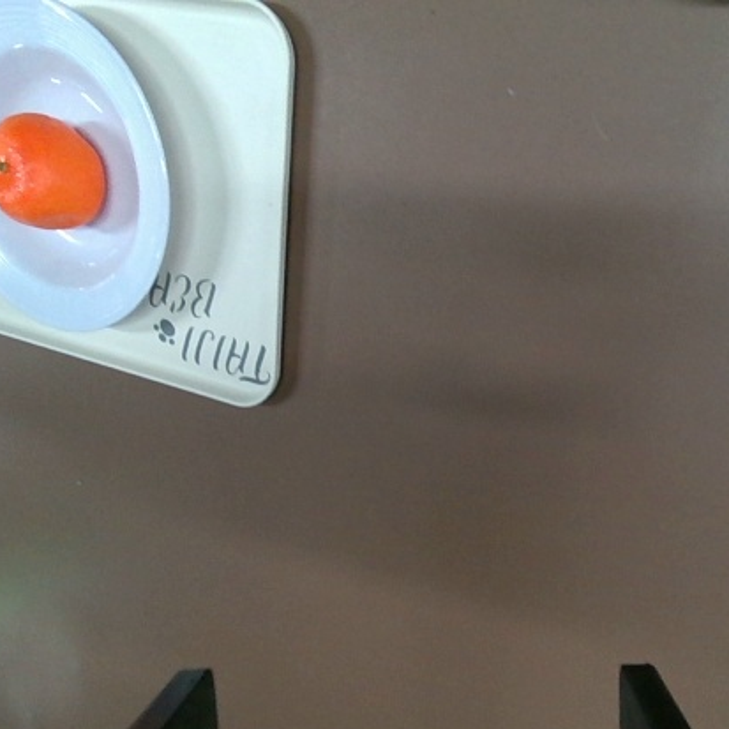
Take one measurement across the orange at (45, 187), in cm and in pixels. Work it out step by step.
Actual span ≈ 7.5 cm
Opposite edges: (45, 115), (45, 228)
Span in pixels = 228 − 115 = 113 px
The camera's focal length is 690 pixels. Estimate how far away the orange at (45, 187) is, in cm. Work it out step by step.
Depth = focal length × actual span / span in pixels = 690 × 7.5 / 113 = 45.8 cm
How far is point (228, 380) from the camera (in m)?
0.51
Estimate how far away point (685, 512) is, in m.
0.42
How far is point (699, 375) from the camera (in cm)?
39.1
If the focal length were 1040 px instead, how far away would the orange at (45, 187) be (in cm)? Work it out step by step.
Depth = focal length × actual span / span in pixels = 1040 × 7.5 / 113 = 69.0 cm
